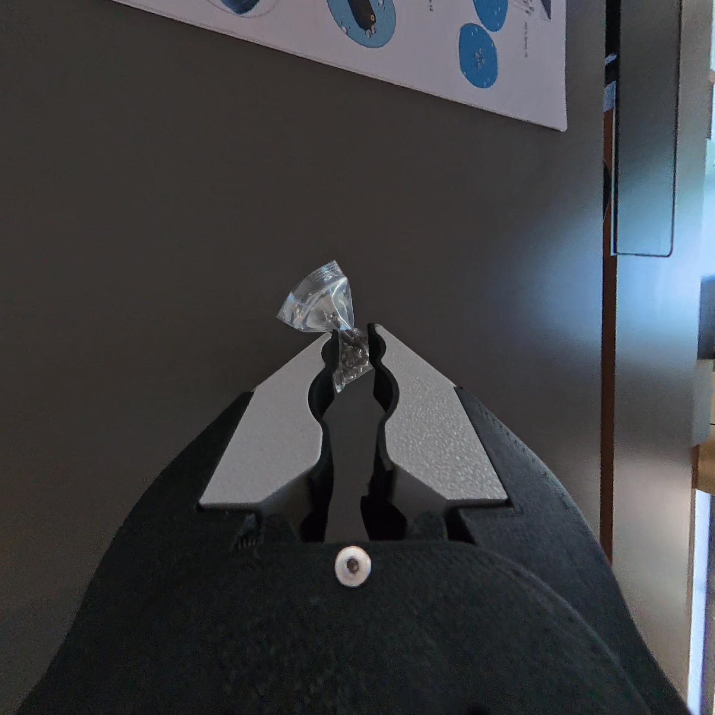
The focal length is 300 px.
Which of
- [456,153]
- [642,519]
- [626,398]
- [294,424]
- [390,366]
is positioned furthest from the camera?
[642,519]

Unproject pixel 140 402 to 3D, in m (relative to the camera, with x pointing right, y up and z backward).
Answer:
(-0.093, -0.019, -0.128)

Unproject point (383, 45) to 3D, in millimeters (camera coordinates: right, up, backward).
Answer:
(14, 169, -162)

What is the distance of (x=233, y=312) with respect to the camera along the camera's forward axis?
0.141m

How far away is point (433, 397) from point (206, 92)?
0.528ft

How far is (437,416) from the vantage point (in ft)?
0.281

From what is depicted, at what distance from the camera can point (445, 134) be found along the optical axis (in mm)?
182

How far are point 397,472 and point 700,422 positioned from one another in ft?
6.393

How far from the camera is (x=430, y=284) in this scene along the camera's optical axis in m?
0.185

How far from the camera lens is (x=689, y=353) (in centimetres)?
32.7

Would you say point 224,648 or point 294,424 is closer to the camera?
point 224,648

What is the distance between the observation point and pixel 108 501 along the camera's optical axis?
4.95 inches

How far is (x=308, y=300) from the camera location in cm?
13.4

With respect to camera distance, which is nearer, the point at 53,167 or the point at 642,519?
the point at 53,167

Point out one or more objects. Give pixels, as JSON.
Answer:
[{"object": "clear bag", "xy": [350, 358]}]

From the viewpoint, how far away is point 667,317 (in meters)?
0.302

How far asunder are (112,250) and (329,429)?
12.5 cm

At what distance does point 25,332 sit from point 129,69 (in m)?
0.111
